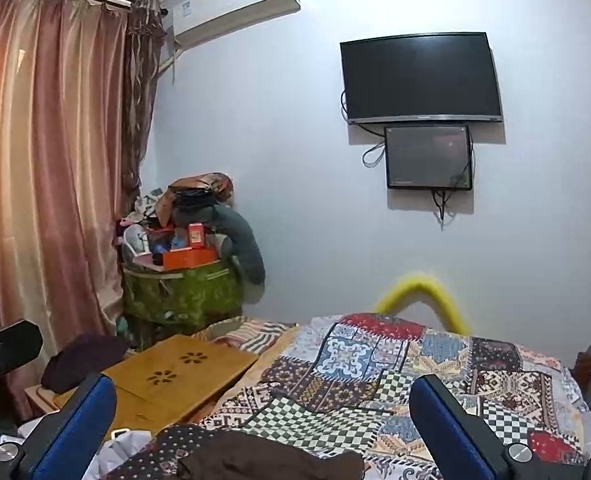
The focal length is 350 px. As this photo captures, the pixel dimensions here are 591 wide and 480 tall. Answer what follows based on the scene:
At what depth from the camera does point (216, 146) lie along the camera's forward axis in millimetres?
1988

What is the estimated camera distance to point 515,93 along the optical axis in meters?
1.268

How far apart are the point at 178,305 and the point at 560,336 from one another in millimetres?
1938

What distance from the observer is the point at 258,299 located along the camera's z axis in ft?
6.597

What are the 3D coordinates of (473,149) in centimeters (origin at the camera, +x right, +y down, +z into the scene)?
(80.9, -42.7, 140.9)

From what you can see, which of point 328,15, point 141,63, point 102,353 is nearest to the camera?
point 102,353

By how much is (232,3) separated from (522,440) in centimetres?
219.3

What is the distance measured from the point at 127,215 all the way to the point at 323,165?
1.210 metres

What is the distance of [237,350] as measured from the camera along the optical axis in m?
1.024

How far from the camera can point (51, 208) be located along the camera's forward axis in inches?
57.15

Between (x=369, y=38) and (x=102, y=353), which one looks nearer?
(x=102, y=353)

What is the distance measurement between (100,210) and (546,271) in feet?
7.703

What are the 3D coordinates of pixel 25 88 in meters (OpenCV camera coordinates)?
(-1.354, -0.852, 1.286)

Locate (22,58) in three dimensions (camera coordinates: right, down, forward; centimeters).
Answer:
(-138.7, -103.4, 123.6)

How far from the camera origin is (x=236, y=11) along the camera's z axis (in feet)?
5.425

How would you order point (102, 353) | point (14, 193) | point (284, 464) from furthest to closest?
1. point (14, 193)
2. point (102, 353)
3. point (284, 464)

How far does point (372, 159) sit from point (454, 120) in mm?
443

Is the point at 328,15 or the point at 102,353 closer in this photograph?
the point at 102,353

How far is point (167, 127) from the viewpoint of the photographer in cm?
213.8

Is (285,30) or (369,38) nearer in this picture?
(369,38)

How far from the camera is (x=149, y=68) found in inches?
78.01

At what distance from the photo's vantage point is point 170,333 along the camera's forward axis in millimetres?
1735

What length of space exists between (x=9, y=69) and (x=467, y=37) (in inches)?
86.32
